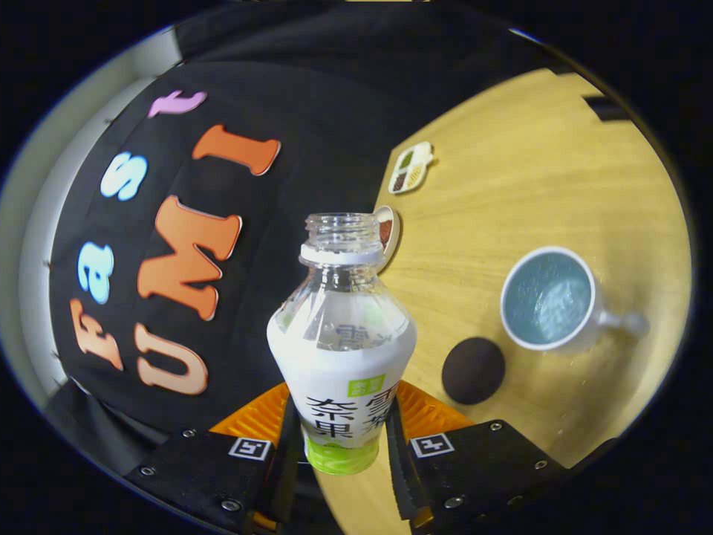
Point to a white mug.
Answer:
(550, 299)

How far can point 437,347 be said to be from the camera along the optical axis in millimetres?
331

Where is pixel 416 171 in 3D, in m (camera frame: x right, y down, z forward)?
(0.158, -0.286, 0.575)

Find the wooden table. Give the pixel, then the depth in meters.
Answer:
[527,171], 0.266 meters

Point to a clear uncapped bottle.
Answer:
(342, 349)

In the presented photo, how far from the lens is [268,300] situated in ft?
2.20

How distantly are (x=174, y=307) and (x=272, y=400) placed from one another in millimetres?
684

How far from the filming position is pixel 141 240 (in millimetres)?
530

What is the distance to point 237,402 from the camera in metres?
0.64

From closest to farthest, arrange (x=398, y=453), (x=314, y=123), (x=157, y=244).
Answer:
(x=398, y=453), (x=157, y=244), (x=314, y=123)

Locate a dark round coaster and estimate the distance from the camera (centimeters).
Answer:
[473,370], 25.6 centimeters

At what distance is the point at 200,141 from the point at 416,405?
92.2cm

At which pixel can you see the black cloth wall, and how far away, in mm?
[304,111], 694 mm

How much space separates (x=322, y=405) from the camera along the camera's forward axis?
8.4 centimetres

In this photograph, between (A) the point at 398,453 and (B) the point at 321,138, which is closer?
(A) the point at 398,453

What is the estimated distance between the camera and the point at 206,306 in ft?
1.99

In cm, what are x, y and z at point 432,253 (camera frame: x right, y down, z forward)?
(14.0, -3.0, 43.1)

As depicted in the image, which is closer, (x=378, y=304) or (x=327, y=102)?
(x=378, y=304)

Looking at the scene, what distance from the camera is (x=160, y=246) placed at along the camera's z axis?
554 mm

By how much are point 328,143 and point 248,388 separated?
0.98 m

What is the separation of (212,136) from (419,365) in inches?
36.47

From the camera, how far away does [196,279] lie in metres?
0.59
